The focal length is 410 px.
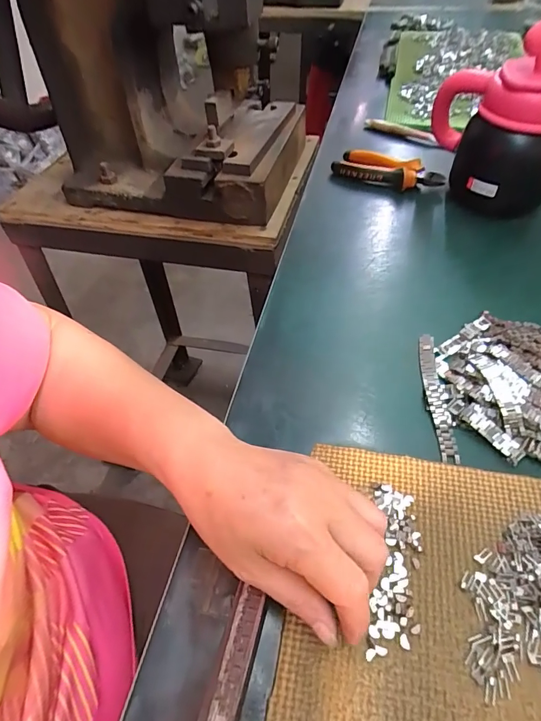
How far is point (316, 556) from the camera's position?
8.10 inches

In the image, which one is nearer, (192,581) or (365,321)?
(192,581)

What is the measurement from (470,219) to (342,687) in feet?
1.650

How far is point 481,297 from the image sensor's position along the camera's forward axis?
1.380ft

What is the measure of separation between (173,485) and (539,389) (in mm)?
279

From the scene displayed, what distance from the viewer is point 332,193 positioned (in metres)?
0.575

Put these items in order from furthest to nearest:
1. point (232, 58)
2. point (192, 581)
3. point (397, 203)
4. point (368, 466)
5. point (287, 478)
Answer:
point (397, 203) > point (232, 58) > point (368, 466) > point (192, 581) > point (287, 478)

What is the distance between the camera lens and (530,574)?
9.85 inches

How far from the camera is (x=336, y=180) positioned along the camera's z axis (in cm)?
58.8

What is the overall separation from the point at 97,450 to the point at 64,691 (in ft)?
0.524

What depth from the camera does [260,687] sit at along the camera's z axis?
23.0 cm

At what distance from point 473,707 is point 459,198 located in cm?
52.1

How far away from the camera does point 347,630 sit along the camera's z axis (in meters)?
0.213

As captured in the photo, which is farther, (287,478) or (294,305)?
(294,305)

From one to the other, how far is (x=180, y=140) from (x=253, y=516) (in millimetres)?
540

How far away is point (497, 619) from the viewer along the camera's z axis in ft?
0.777

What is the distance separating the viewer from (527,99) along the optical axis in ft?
1.383

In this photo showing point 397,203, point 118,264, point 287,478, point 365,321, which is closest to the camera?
point 287,478

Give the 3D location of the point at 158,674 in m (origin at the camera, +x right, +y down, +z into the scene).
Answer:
(-0.064, 0.179, 0.236)

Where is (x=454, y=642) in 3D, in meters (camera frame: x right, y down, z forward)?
(0.104, 0.160, 0.234)

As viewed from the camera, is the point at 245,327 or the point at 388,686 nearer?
the point at 388,686

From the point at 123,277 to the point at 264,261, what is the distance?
1.250m

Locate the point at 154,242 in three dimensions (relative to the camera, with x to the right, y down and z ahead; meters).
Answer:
(-0.155, -0.158, 0.555)
